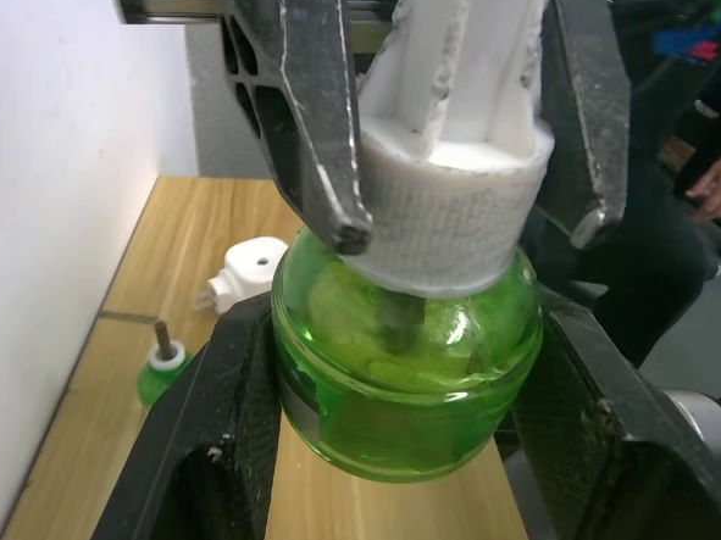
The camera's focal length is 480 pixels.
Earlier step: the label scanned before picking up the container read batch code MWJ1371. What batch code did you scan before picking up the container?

MWJ1371

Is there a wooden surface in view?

Yes, there is.

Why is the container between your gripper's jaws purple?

It isn't purple; it's green.

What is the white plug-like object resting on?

The white plug-like object is on the wooden surface.

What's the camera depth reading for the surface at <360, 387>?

2.5 inches

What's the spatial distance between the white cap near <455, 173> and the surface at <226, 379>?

1.6 inches

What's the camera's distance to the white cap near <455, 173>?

2.1 inches

